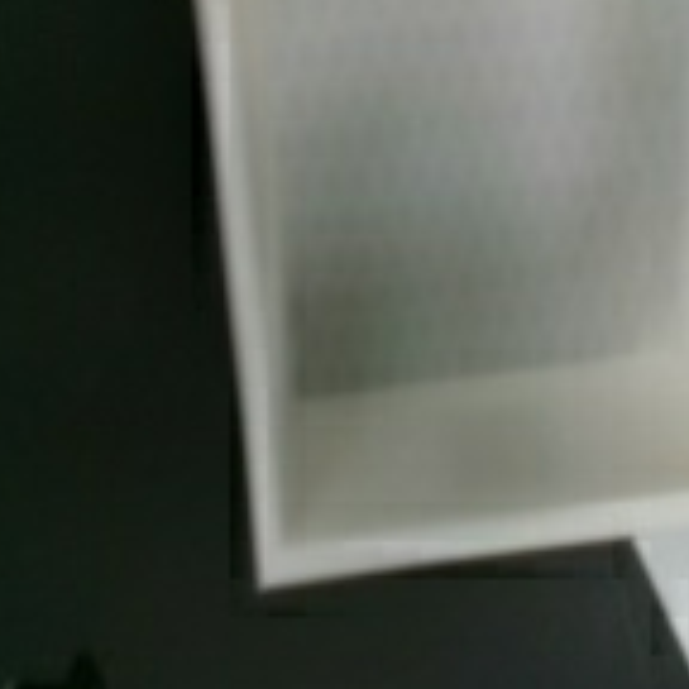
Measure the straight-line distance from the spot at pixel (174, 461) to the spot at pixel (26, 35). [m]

About 0.065 m.

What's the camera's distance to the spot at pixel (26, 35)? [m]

About 0.172 m.

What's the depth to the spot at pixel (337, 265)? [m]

About 0.180 m.

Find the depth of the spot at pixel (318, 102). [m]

About 0.172 m.

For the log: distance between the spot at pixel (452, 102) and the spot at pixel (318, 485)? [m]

About 0.058 m.

